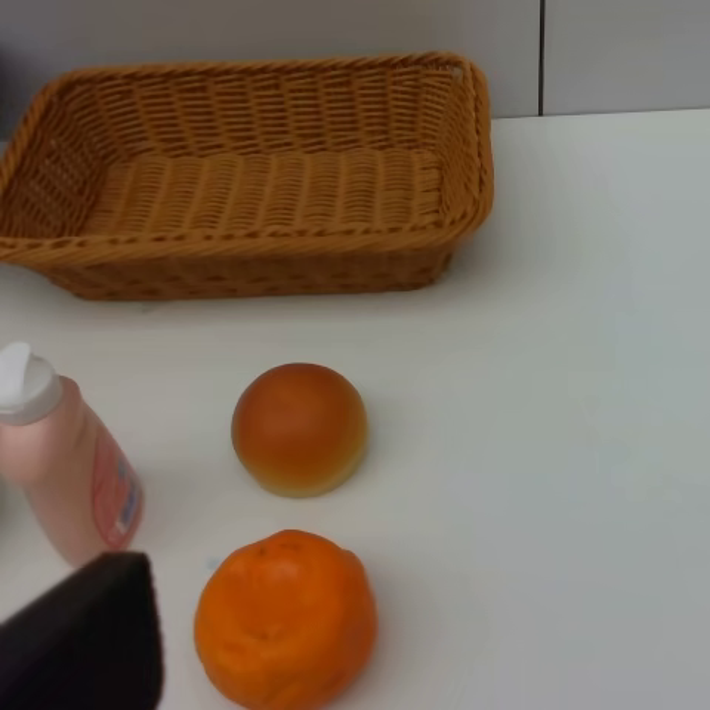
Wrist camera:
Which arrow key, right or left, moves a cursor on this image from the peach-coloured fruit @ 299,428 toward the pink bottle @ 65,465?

left

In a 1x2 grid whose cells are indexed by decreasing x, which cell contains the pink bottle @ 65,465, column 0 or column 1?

column 1

